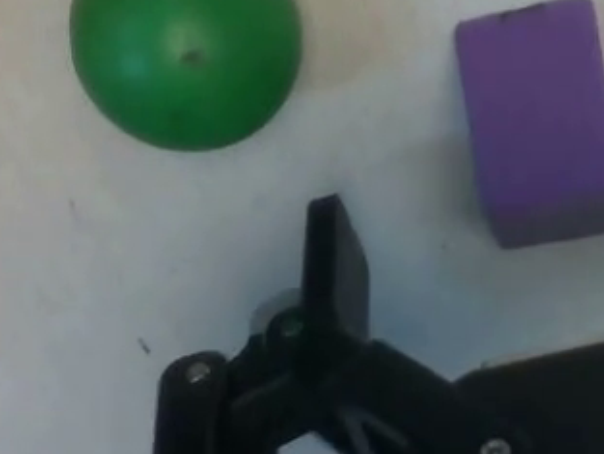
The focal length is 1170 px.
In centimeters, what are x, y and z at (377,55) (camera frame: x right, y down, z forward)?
(1.6, -3.7, 25.5)

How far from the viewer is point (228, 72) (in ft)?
0.731

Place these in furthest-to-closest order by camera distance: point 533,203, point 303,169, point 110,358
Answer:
1. point 110,358
2. point 303,169
3. point 533,203

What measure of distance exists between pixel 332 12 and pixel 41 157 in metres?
0.078

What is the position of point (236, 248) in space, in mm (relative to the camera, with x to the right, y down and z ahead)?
(-16, 5, 287)

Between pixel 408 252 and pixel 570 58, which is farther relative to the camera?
pixel 408 252

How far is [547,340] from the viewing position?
0.959 feet

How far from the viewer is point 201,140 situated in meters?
0.233

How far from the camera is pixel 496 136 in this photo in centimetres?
24.0

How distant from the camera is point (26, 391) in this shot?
1.053ft

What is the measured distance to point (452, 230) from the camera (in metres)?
0.277

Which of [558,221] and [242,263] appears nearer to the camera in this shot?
[558,221]

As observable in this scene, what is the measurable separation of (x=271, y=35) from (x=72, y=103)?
0.063 metres

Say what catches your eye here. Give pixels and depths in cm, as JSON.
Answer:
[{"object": "block", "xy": [537, 118], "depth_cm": 23.7}]

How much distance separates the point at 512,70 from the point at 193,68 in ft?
0.216

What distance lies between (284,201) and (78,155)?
0.048 metres

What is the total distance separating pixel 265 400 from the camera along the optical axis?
7.17 inches

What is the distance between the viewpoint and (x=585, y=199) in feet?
0.768
